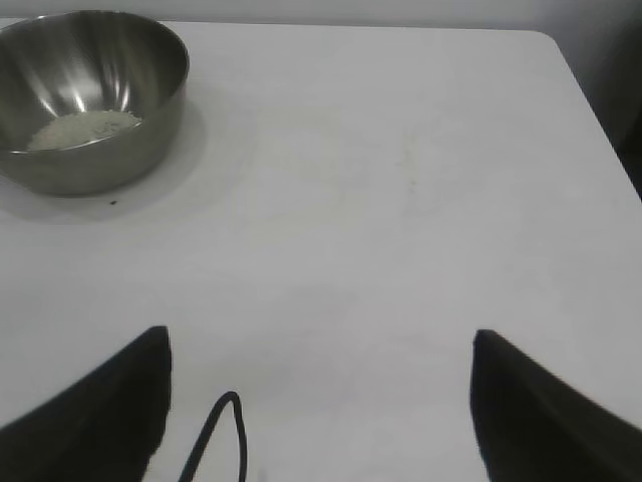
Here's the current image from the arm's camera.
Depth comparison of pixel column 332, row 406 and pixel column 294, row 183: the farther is pixel column 294, row 183.
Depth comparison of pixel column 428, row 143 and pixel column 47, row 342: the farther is pixel column 428, row 143.
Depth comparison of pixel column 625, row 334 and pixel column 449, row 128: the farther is pixel column 449, row 128.
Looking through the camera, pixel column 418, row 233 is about 44.0 centimeters away.
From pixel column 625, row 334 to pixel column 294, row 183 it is 29.3 centimeters.
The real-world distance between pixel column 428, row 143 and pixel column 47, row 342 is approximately 37.7 centimeters.
